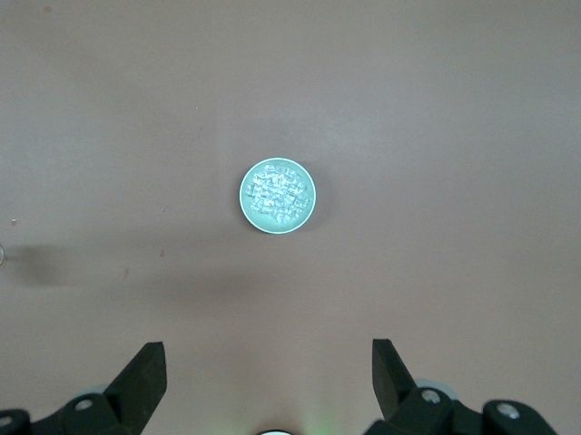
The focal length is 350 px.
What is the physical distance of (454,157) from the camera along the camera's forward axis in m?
0.673

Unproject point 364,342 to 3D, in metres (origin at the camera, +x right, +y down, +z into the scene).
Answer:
(0.147, 0.252, 0.717)

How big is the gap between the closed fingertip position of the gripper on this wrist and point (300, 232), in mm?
519

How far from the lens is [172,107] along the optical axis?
0.642 m

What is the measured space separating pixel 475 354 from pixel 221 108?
714mm

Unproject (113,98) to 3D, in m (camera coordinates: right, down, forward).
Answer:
(-0.327, -0.221, 0.636)

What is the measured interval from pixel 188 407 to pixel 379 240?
1.714 feet

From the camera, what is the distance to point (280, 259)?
0.687 metres

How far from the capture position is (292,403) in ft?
2.396

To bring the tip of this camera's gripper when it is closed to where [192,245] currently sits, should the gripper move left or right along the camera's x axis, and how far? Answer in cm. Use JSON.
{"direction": "left", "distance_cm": 18.3}

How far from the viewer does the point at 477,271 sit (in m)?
0.706

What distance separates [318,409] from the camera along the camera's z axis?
734 mm

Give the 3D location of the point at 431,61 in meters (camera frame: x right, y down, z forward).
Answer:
(0.259, -0.294, 0.648)

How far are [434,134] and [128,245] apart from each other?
0.622 m

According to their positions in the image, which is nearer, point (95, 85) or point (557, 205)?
point (95, 85)

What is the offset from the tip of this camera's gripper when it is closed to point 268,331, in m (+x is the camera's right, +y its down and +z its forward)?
(-0.038, 0.166, 0.542)

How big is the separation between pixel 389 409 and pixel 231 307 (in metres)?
0.605

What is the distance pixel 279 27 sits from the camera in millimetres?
631

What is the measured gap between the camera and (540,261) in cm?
70.8

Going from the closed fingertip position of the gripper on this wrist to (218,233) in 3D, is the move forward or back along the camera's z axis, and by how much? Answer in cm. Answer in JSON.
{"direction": "forward", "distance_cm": 51.2}

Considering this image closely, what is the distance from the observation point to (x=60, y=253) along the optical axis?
0.669 m

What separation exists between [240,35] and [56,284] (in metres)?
0.587

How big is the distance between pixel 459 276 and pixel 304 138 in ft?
1.367

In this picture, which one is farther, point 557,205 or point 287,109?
point 557,205
